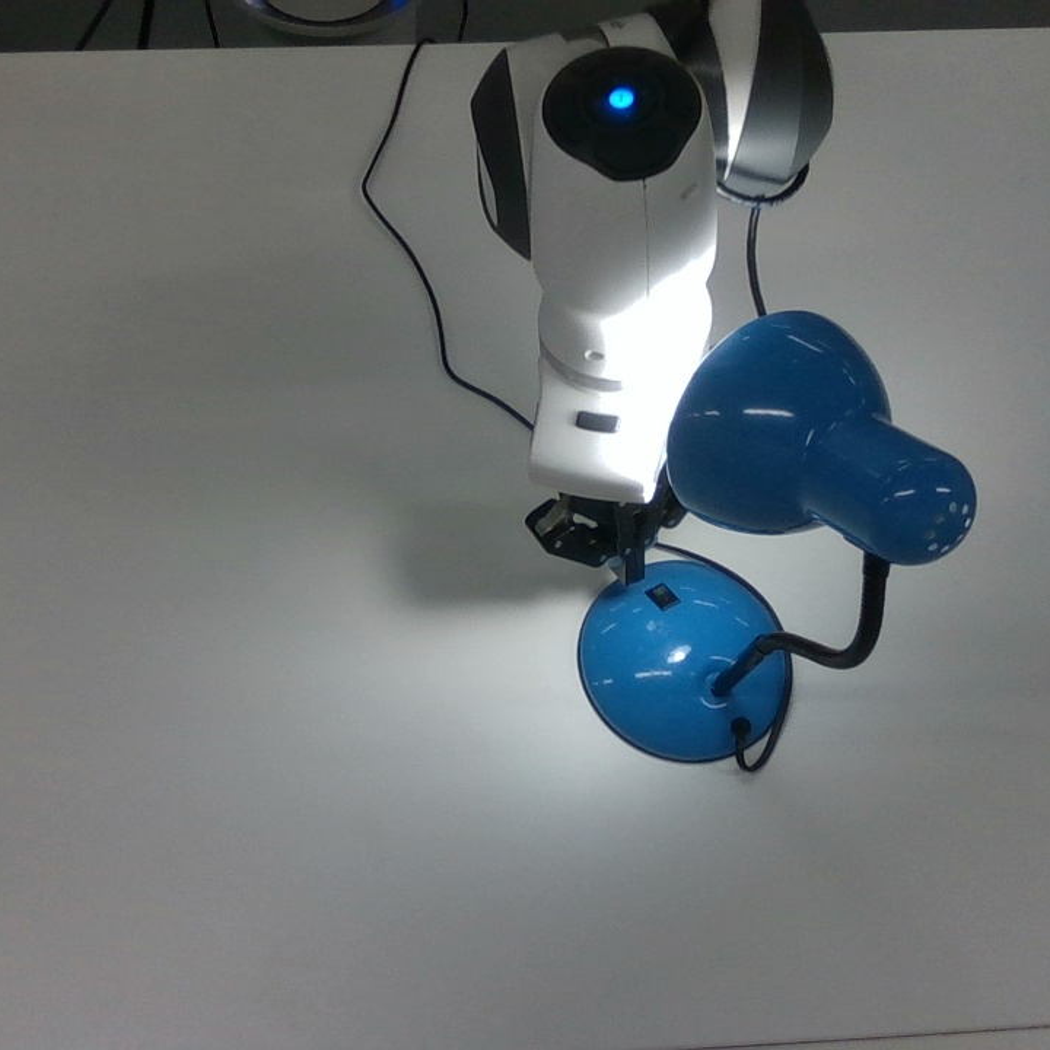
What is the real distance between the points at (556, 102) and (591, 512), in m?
0.266
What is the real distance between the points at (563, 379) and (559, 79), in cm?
14.9
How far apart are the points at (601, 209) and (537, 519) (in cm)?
24.6
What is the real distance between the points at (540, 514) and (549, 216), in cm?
22.9
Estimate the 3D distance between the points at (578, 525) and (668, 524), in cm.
5.8
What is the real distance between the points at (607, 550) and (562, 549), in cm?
4.6
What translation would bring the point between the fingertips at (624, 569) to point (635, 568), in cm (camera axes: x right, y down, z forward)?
0.4, -0.1, -1.6
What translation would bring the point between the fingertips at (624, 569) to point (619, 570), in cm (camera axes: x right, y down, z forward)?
-0.6, 0.0, -1.6
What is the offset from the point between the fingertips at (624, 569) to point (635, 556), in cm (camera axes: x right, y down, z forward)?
0.3, -0.9, -2.6
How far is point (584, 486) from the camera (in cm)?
64.5
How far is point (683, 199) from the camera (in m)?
0.566
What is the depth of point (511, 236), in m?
0.660
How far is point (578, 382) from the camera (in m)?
0.655
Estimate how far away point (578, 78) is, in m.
0.572
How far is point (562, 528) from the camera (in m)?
0.772
